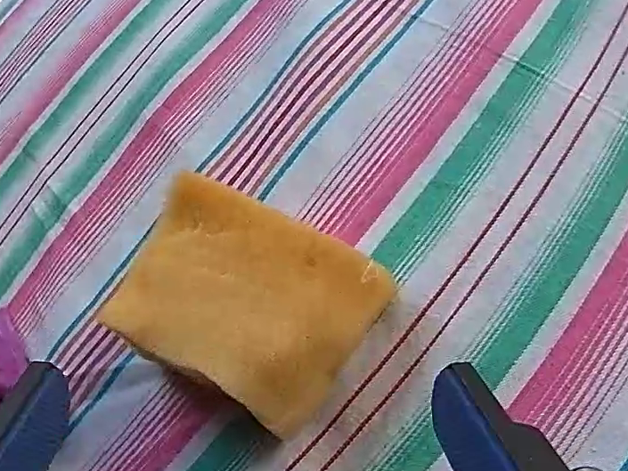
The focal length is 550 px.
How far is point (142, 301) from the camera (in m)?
0.16
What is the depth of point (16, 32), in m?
0.32
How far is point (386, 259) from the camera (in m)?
0.17
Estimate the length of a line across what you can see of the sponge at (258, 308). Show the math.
Real size ≈ 7.1 cm
Endpoints: (145, 239), (347, 362)
Size in pixels = sqrt((347 - 145)^2 + (362 - 239)^2) = 237 px
